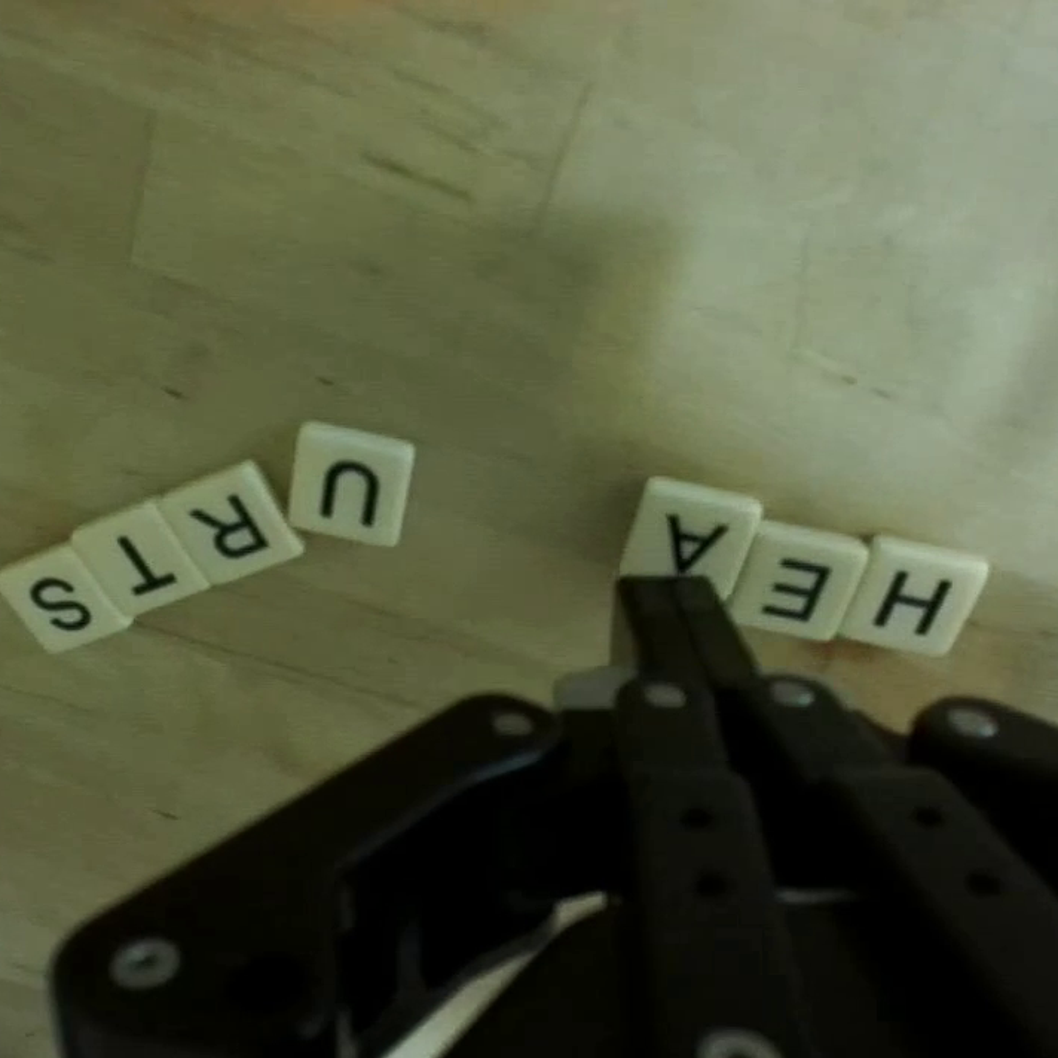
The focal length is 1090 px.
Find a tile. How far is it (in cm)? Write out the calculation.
Pixel: (696, 520)
Endpoints: (631, 523), (748, 551)
Span in the image = sqrt((748 - 631)^2 + (551 - 523)^2) = 120 px
Actual span: about 2.0 cm
Depth = focal length * actual span / span in the image = 1090 * 2.0 / 120 = 18.2 cm
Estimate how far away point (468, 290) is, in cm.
16.2
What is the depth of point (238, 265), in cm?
16.3
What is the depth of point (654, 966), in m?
0.076
